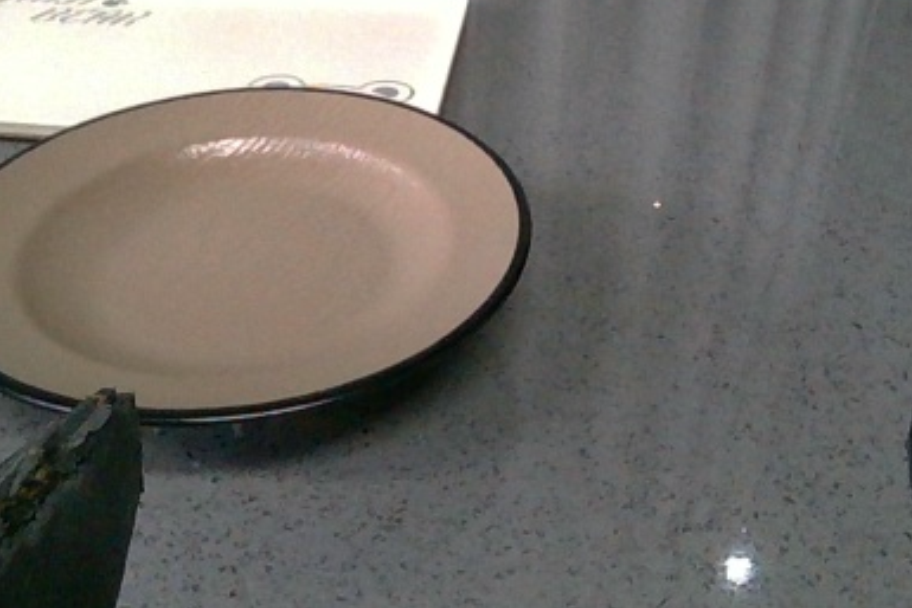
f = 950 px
Looking at the image, is the plate at (230, 251) situated on the gripper's left or right? Format: JSON
=> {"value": "left"}
Looking down the gripper's axis, how far ahead of the tips is the plate at (230, 251) in inches? Format: JSON
=> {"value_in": 10.0}
